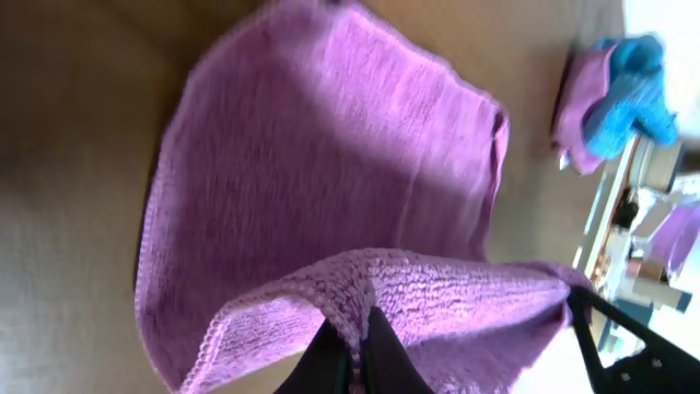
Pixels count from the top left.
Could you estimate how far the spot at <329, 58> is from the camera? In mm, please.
Approximately 158mm.
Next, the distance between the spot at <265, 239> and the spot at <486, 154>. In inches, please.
Approximately 8.2in.
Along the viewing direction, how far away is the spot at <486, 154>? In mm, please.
Approximately 294mm.
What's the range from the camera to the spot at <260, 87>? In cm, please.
Approximately 14.0cm.
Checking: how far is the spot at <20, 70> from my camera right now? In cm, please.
Approximately 9.1cm.
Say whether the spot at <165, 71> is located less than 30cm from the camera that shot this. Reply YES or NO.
YES.
